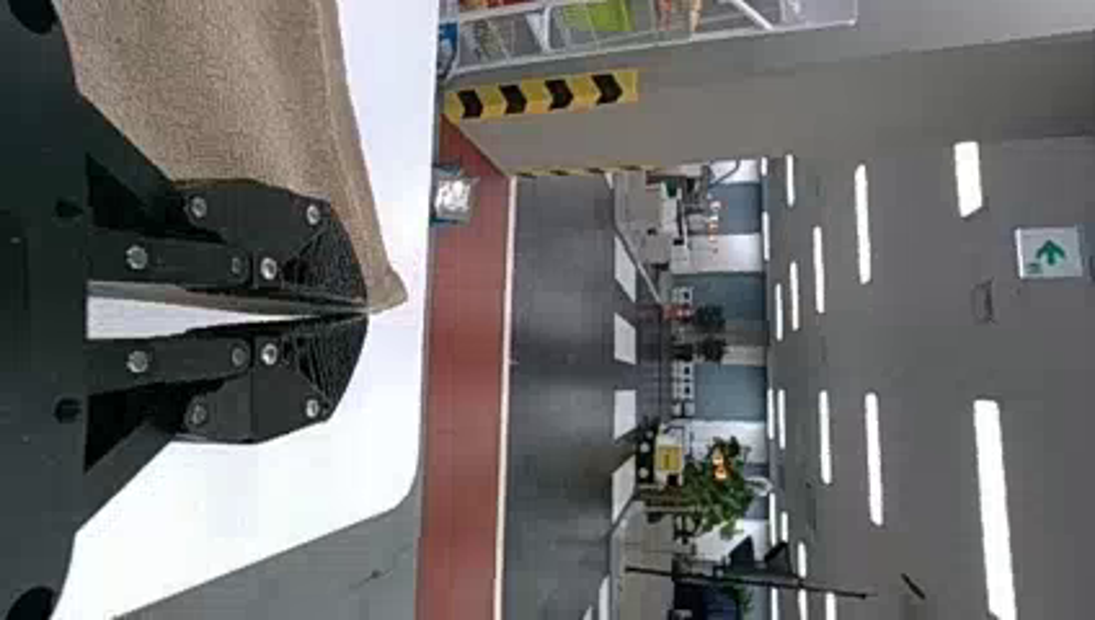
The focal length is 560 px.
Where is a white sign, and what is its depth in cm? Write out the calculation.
Pixel: (1026, 267)
Endpoints: (1049, 228), (1049, 277)
Span in pixels = 277 - 228 = 49 px
Physical span ~ 22.1 cm
Distance = focal length * physical span / span in pixels = 560 * 22.1 / 49 = 252.6 cm
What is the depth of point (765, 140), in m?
2.498
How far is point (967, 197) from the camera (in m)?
3.514
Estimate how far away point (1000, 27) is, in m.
1.783
